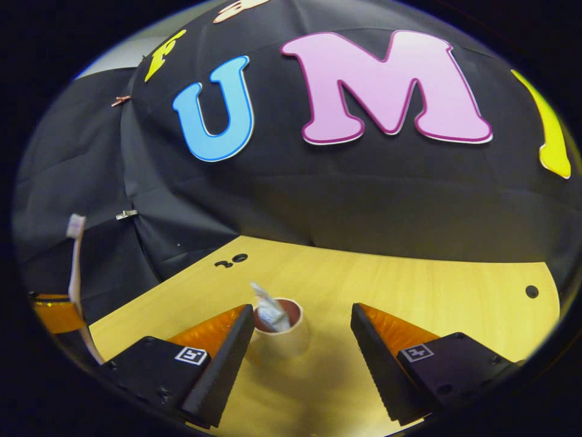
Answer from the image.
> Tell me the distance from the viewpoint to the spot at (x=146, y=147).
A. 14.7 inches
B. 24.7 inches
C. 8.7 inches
B
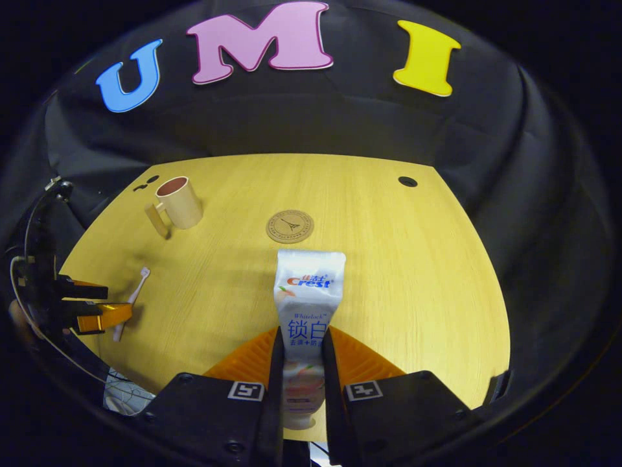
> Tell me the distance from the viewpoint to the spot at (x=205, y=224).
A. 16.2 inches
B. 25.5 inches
A
